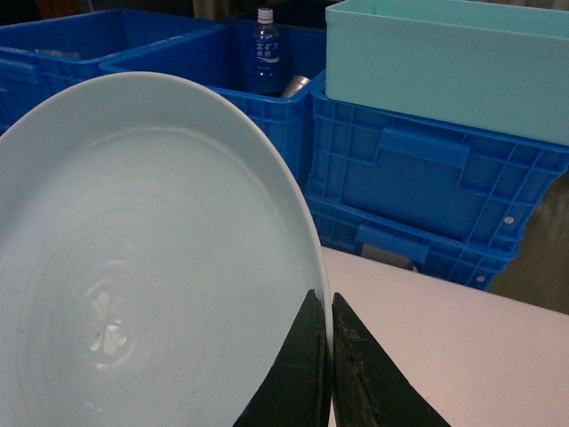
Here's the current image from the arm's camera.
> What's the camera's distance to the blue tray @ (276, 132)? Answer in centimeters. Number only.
47.6
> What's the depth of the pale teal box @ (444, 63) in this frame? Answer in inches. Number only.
15.0
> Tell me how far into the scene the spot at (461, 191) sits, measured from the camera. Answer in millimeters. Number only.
460
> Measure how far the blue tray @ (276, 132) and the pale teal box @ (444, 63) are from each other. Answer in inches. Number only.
8.4
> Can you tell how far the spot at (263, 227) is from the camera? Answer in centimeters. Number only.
11.5
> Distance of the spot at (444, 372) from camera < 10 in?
No.
